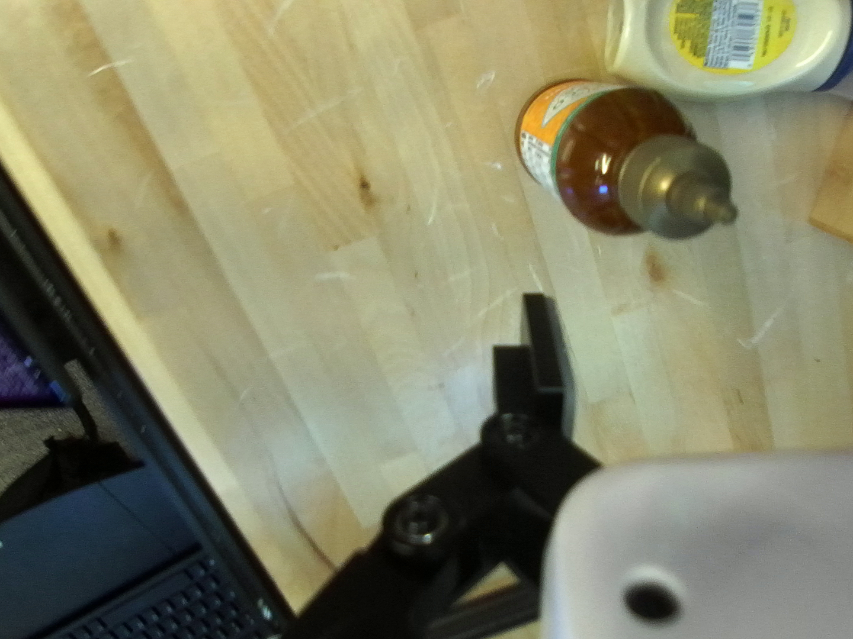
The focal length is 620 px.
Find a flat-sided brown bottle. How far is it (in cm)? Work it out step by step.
Pixel: (610, 151)
Endpoints: (618, 233), (637, 87)
Apparent size = sqrt((637 - 618)^2 + (233 - 87)^2) = 147 px
Actual size: about 5.4 cm
Depth = focal length * actual size / apparent size = 620 * 5.4 / 147 = 22.8 cm
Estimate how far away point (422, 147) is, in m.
0.328
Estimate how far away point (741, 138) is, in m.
0.346
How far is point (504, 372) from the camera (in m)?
0.127
